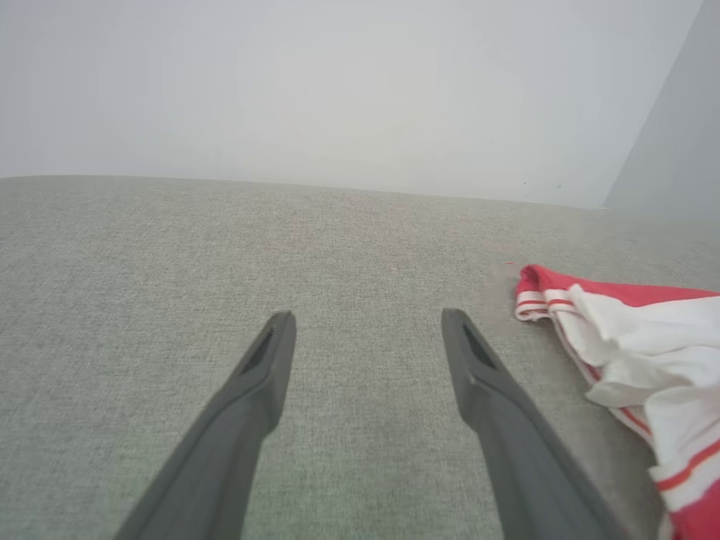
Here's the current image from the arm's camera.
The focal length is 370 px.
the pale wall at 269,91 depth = 0.51 m.
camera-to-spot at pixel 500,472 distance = 0.07 m.
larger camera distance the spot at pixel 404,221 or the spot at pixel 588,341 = The spot at pixel 404,221.
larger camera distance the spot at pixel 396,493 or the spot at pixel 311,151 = The spot at pixel 311,151.
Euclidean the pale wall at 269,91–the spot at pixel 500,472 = 0.55 m.
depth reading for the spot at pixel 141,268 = 0.25 m.
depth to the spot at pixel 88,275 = 0.24 m.
